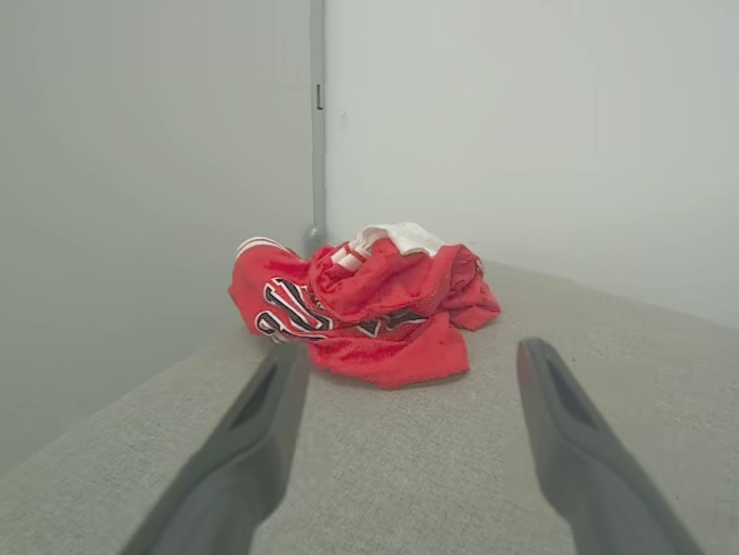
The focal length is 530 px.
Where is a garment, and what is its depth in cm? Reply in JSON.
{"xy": [378, 299], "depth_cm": 35.2}
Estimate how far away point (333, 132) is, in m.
0.84
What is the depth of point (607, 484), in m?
0.07
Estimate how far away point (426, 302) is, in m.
0.36
